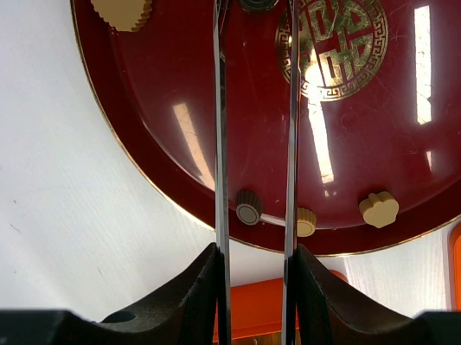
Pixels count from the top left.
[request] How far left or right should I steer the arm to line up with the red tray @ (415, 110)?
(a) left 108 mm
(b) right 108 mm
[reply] (b) right 108 mm
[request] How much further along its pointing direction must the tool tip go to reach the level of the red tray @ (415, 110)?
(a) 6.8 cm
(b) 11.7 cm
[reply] (b) 11.7 cm
